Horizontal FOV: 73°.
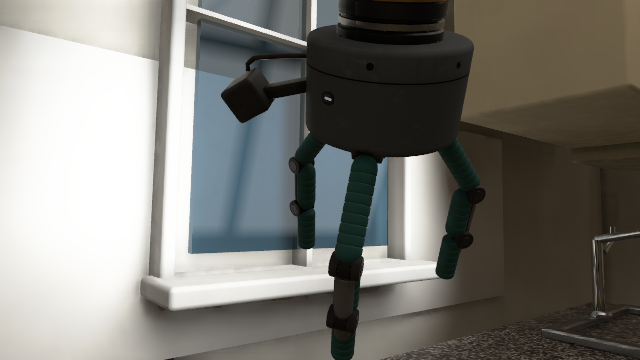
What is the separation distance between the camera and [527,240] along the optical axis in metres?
1.830

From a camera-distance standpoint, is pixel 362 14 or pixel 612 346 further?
pixel 612 346

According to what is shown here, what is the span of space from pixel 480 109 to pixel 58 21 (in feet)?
3.092

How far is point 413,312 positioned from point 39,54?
46.24 inches

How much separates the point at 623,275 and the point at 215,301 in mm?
2327

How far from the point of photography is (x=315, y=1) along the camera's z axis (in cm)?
107.7

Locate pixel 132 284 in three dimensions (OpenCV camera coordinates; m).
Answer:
(-0.361, 0.201, 0.834)

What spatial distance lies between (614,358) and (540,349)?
0.154 meters

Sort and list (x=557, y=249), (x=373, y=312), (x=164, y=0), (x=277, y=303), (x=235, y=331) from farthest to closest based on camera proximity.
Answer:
(x=557, y=249), (x=373, y=312), (x=277, y=303), (x=235, y=331), (x=164, y=0)

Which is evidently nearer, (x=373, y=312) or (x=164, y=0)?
(x=164, y=0)

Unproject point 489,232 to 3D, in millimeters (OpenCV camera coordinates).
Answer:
(632, 196, 1616)

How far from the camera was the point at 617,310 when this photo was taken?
56.48 inches

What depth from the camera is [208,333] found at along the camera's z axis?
3.026ft

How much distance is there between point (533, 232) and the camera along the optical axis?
6.121ft

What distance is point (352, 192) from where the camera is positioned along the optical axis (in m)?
0.247

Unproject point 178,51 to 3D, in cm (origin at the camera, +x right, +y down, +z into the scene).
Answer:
(-27.5, -25.0, 84.3)

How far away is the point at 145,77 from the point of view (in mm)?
870

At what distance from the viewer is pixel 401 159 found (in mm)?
1252

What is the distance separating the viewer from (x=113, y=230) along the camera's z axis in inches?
32.21

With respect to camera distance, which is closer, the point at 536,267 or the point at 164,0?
the point at 164,0

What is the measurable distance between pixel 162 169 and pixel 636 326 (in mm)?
1436

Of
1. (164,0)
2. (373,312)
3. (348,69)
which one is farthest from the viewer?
(373,312)

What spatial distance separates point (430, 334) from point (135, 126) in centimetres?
109.2
